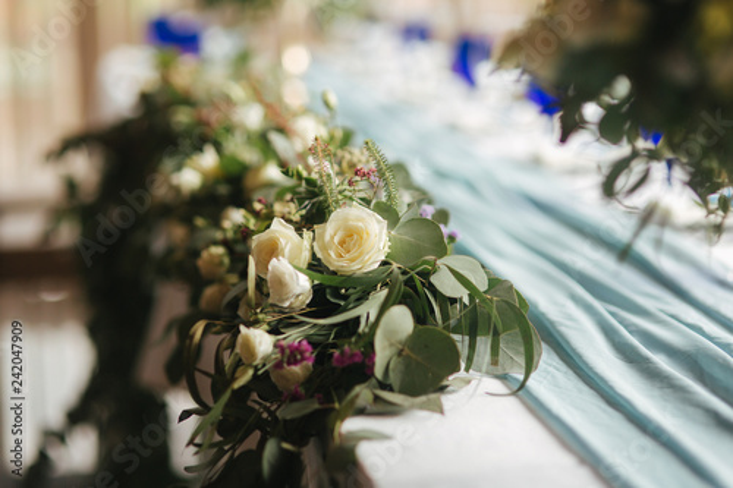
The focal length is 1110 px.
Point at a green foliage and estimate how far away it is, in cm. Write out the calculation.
Position in the image: (384, 173)
Edge pixels: (370, 139), (398, 210)
Apparent size = √((398 - 370)² + (210 - 139)²) = 76 px
Actual size ≈ 6.1 cm
Depth = focal length × actual size / apparent size = 1110 × 6.1 / 76 = 89.1 cm
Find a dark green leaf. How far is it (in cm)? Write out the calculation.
Position in the image: (417, 242)
Edge pixels: (390, 248), (441, 236)
Apparent size = √((441 - 390)² + (248 - 236)²) = 52 px
Actual size ≈ 4.1 cm
Depth = focal length × actual size / apparent size = 1110 × 4.1 / 52 = 87.5 cm
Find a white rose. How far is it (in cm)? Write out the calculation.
Position in the image: (352, 241)
Edge pixels: (315, 248), (386, 233)
Apparent size = √((386 - 315)² + (248 - 233)²) = 73 px
Actual size ≈ 5.4 cm
Depth = focal length × actual size / apparent size = 1110 × 5.4 / 73 = 82.1 cm
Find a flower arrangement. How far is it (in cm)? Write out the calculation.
Position in the image: (304, 276)
Edge pixels: (154, 82), (405, 408)
Apparent size = √((405 - 154)² + (408 - 82)²) = 411 px
Actual size ≈ 32.0 cm
Depth = focal length × actual size / apparent size = 1110 × 32.0 / 411 = 86.4 cm
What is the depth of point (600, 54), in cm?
74.7
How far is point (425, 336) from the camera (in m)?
0.81
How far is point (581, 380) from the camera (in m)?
0.88
